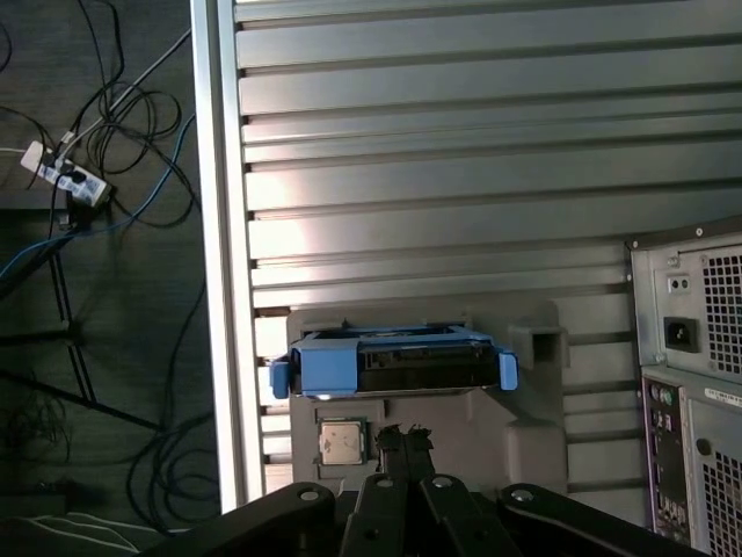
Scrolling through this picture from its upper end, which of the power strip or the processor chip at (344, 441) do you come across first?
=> the power strip
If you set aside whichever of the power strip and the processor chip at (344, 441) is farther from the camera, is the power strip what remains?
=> no
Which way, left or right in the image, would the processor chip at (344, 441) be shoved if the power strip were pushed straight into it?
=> right
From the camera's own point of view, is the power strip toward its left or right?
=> left
